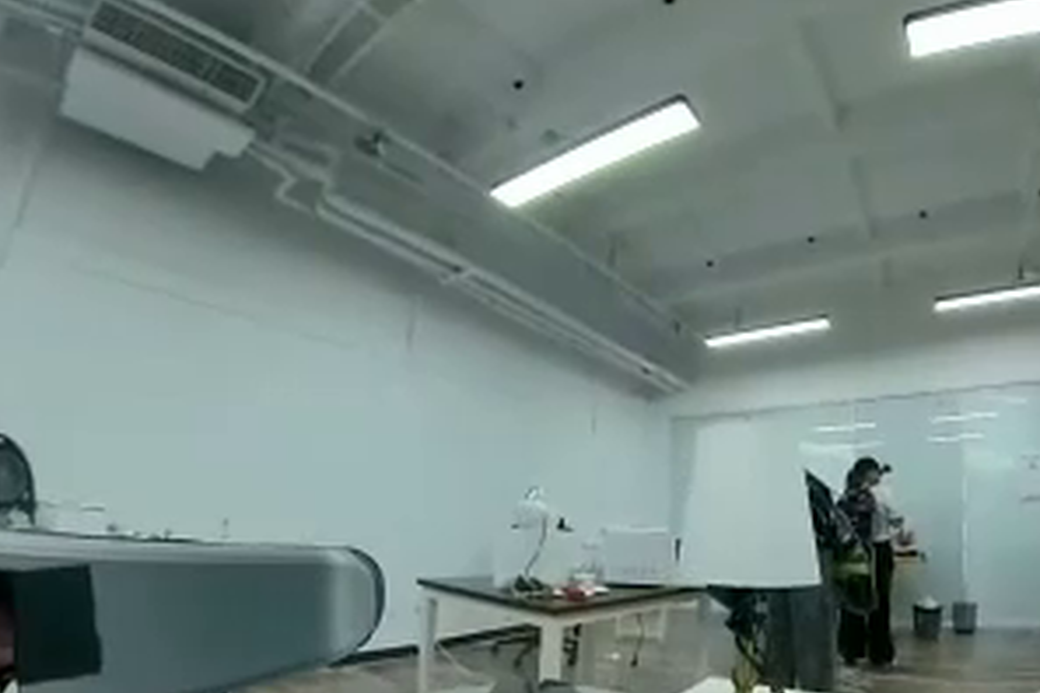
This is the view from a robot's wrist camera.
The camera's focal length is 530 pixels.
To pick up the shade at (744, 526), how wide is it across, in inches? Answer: roughly 4.6 inches
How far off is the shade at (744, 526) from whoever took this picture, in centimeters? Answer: About 48.2 centimeters.
